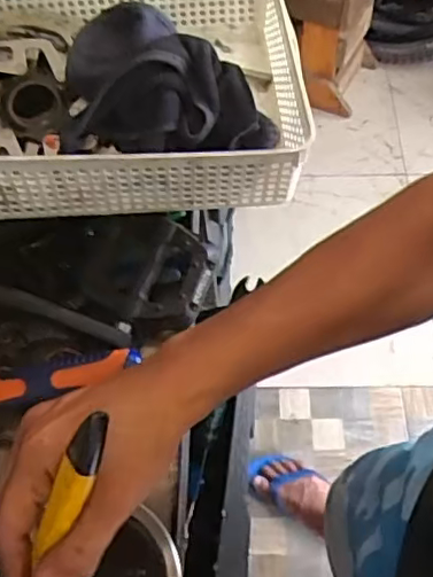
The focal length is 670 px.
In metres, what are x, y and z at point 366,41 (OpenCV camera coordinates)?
(0.438, -0.720, 1.872)

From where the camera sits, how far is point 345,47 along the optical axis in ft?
5.804

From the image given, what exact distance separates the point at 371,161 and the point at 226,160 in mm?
1325

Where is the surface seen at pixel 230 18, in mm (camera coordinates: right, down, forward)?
(14, -273, 651)

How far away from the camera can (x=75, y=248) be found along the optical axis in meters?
0.646

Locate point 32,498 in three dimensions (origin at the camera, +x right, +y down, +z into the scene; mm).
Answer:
(-97, 110, 368)

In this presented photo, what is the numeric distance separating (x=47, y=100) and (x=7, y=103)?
0.051 meters

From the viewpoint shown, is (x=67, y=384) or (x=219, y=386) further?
(x=67, y=384)

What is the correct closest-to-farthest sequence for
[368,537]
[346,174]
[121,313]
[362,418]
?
[121,313] → [368,537] → [362,418] → [346,174]

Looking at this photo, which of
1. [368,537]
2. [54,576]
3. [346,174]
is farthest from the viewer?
[346,174]

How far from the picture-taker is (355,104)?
72.73 inches

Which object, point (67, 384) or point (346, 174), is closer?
point (67, 384)

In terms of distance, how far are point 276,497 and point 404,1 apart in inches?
61.72

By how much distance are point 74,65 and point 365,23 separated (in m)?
1.505

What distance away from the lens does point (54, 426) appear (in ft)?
1.234

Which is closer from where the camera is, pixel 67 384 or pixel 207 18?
pixel 67 384

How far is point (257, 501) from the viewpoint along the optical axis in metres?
1.311

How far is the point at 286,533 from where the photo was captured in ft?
4.330

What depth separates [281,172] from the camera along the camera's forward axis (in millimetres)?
515

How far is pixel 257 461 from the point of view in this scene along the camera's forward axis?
1.365 m

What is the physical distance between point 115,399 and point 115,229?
0.277 m

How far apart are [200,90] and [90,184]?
119mm

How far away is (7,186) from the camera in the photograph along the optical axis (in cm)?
50.8
